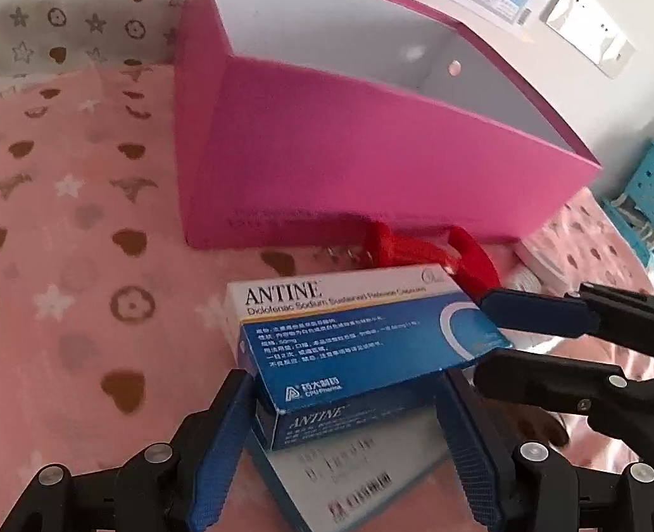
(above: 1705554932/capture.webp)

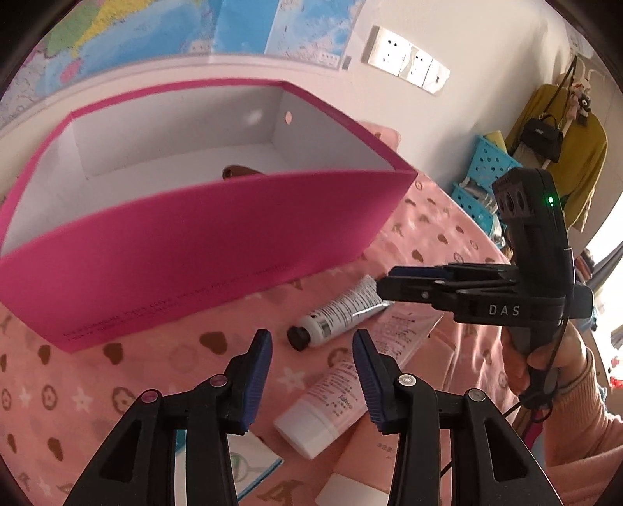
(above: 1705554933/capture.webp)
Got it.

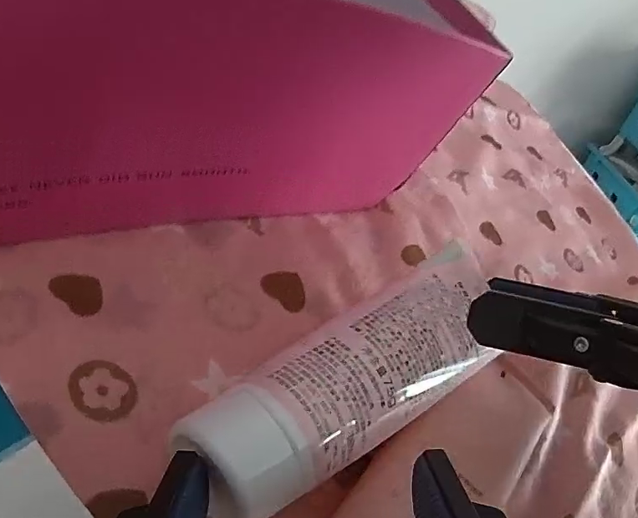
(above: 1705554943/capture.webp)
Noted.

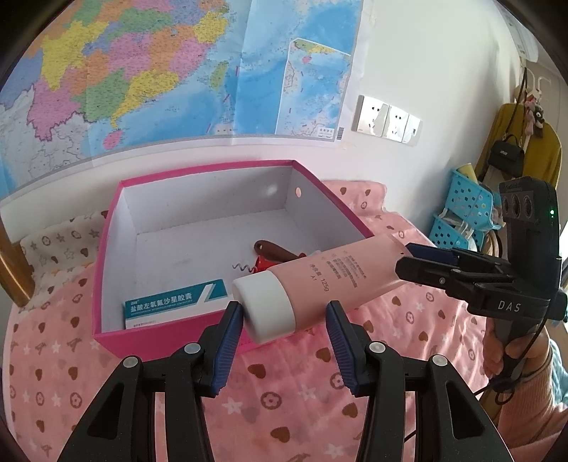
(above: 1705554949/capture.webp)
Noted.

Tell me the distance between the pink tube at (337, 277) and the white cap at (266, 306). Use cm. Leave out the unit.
5.1

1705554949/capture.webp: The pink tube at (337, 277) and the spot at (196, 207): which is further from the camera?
spot at (196, 207)

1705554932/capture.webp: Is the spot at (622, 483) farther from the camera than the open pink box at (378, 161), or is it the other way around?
open pink box at (378, 161)

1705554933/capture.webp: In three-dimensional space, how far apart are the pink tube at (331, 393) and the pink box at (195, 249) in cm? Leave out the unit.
10.5

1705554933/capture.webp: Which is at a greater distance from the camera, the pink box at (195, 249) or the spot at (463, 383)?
spot at (463, 383)

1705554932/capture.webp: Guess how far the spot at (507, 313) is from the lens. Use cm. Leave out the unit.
16.3

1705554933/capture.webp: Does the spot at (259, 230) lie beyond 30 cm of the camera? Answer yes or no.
no

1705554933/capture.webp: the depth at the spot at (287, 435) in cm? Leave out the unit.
10.3

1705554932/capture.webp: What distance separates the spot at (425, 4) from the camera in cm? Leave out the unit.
36.5

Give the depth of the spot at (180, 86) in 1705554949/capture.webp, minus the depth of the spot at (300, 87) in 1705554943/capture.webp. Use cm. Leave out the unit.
5.7

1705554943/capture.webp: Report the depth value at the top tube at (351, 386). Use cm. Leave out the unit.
13.4

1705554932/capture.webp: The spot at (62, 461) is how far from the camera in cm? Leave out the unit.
10.5

